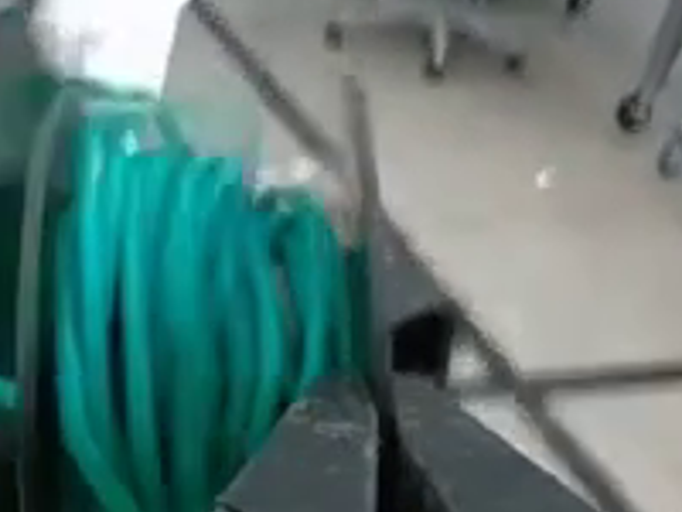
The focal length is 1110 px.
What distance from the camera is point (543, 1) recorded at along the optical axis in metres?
4.457

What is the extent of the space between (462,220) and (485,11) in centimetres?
141.3

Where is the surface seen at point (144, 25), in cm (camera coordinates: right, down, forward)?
(-34.5, -40.2, 190.5)

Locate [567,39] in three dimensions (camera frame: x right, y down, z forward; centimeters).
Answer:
(83.5, -80.7, 415.2)

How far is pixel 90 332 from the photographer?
0.368ft

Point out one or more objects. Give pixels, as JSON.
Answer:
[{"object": "teal-green cord", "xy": [185, 349]}]

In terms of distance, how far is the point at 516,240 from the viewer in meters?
2.685

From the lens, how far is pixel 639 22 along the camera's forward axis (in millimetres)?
4455

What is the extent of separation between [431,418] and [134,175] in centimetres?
4.4

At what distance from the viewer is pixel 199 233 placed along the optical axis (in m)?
0.117

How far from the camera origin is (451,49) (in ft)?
12.503

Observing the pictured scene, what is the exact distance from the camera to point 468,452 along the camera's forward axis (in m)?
0.087

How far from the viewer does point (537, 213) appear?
284.0 cm
